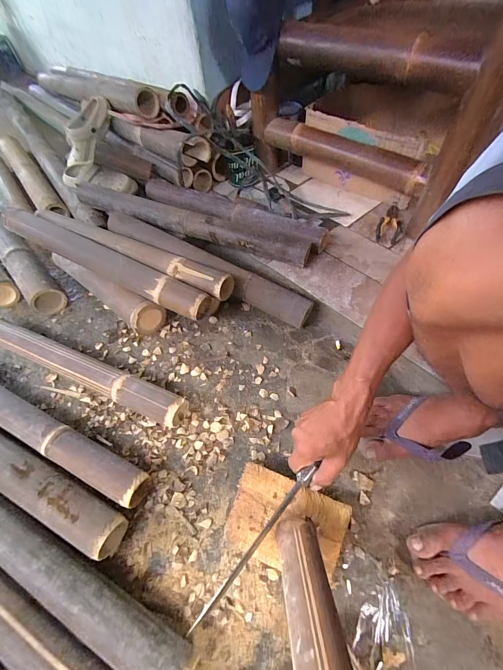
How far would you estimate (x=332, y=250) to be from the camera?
2.366ft

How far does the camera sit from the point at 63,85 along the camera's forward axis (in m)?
1.158

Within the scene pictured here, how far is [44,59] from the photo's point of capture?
4.662 ft

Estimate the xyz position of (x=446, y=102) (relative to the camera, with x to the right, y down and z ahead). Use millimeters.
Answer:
(538, -642, 799)

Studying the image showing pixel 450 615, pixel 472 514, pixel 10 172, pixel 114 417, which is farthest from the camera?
pixel 10 172

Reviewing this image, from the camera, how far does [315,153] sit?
754 millimetres

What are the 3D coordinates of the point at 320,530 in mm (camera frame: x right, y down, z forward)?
(99, 281, 416)

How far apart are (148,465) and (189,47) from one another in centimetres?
103.1

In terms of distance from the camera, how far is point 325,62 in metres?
0.691

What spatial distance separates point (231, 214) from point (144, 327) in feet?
1.196

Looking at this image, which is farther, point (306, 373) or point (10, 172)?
point (10, 172)

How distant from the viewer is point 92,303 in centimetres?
73.4

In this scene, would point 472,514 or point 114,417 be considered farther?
point 114,417

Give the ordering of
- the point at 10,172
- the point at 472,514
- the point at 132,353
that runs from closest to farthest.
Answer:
the point at 472,514 < the point at 132,353 < the point at 10,172

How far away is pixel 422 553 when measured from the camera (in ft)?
1.340

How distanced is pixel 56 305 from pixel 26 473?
404mm

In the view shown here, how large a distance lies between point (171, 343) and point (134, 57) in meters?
1.013

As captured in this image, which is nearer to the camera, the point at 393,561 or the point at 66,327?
the point at 393,561

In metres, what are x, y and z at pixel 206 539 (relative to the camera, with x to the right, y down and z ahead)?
(-0.071, 0.324, 0.458)

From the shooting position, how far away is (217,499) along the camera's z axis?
487 mm

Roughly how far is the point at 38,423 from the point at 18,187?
3.298 feet

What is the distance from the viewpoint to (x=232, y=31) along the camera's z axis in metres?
0.674

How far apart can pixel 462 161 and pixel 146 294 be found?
0.680 m
